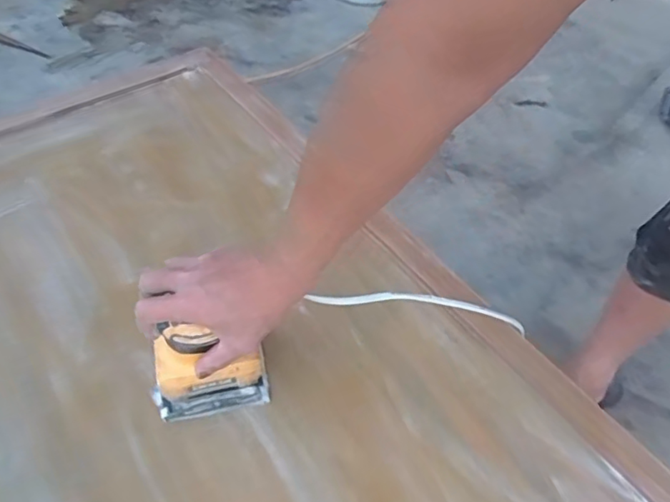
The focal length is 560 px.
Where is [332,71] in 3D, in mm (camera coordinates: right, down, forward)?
(-5, -423, 1297)

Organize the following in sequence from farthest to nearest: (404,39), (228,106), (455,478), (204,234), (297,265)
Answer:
(228,106)
(204,234)
(455,478)
(297,265)
(404,39)

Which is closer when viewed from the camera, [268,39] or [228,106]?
[228,106]

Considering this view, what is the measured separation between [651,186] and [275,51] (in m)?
0.878

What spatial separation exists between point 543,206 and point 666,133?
1.471 ft

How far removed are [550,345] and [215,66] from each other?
0.702m

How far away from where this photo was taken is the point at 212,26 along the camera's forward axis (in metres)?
1.360

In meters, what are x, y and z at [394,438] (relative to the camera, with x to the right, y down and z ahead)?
(0.061, 0.187, 0.575)

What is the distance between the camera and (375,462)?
1.831ft

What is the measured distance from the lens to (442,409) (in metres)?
0.598

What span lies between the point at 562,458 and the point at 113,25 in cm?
133.7

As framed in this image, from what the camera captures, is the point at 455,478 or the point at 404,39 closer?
the point at 404,39

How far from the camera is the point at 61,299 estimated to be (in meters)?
0.637

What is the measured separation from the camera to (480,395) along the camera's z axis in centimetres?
60.9

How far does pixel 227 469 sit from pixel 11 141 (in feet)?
1.802

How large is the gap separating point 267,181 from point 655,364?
689 millimetres

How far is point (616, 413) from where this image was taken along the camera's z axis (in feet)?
2.800

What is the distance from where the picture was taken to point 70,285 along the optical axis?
25.66 inches

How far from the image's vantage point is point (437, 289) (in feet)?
2.206

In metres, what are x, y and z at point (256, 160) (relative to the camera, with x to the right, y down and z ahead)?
(-0.109, -0.129, 0.791)

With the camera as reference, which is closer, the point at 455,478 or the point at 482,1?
the point at 482,1

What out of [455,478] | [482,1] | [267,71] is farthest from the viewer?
[267,71]

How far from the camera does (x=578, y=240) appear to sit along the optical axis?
3.437 ft
